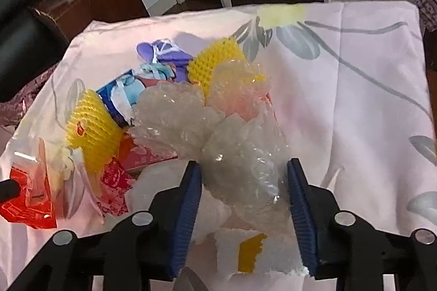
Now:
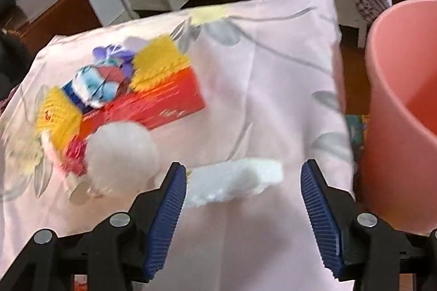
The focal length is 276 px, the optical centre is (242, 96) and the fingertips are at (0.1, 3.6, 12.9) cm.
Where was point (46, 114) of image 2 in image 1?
[79, 125]
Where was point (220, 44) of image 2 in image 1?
[297, 57]
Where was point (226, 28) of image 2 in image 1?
[303, 37]
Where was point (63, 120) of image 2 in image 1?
[99, 137]
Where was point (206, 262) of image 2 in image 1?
out of view
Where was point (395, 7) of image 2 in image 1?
out of view
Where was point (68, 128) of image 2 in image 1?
[106, 148]
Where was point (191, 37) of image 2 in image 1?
[259, 43]
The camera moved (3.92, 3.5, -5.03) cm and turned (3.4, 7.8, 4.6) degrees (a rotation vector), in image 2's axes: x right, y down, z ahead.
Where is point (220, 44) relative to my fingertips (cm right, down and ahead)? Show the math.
Same point in image 1: (297, 57)
Lens distortion: small
With the camera's turn undone = (297, 57) rotated by (-3.4, -7.8, -4.6) degrees = (256, 71)
Parallax in x = 256 - 220 = 36 px
Pixels from centre = 256 - 242 = 14 px
Depth = (focal length · move right - pixels from centre · move ahead) / parallax = (276 · 3.92 - 14 · (-5.03)) / 36 = (1081.92 - (-70.42)) / 36 = 1152.34 / 36 = 32.0 cm
Right of the camera ≈ -2.7 cm
Down from the camera ≈ -6.2 cm
From the fingertips = (right, down, depth) - fingertips = (-2.7, -6.2, 32.0) - (0.1, 3.6, 12.9) = (-2.8, -9.8, 19.1) cm
Between the fingers? no
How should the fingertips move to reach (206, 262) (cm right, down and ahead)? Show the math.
Same point in image 1: out of view, so can't triangulate
Estimated depth ≈ 16.2 cm
Right of the camera ≈ -2.5 cm
Down from the camera ≈ 11.3 cm
From the fingertips = (right, down, depth) - fingertips = (-2.5, 11.3, 16.2) - (0.1, 3.6, 12.9) = (-2.6, 7.7, 3.3) cm
Between the fingers? no
